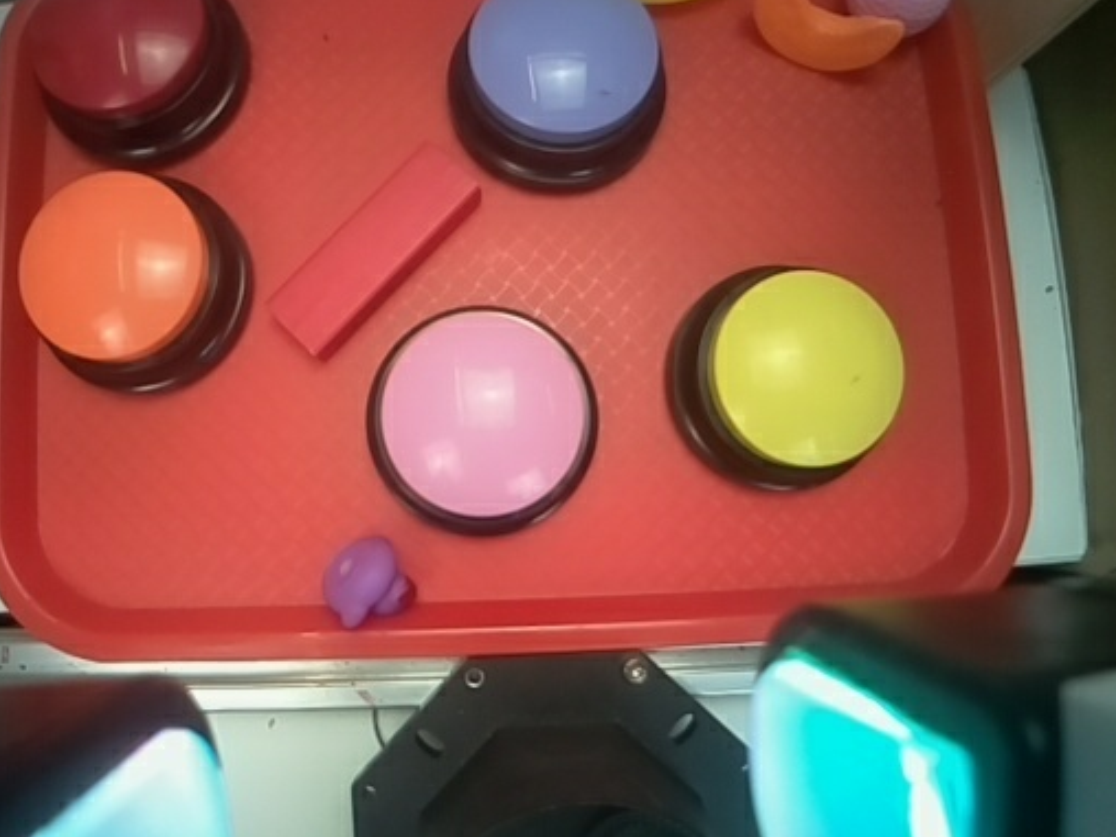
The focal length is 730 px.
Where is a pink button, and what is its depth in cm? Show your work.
Pixel: (486, 416)
Edge pixels: (482, 308), (482, 534)
Size in pixels = 534 - 308 = 226 px
True size ≈ 8.1 cm
Distance from the camera = focal length * true size / size in pixels = 730 * 8.1 / 226 = 26.2 cm
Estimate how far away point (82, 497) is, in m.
0.281
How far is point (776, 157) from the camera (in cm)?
29.7
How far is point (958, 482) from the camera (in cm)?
29.1
